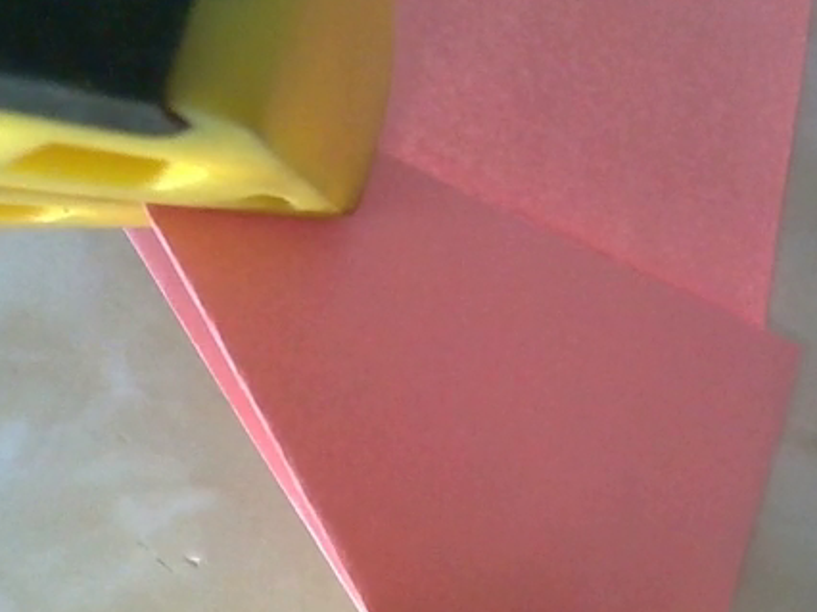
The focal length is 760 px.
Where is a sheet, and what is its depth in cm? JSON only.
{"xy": [518, 447], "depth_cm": 9.8}
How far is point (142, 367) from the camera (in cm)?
11.4
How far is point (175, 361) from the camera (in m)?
0.114
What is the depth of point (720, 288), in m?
0.109
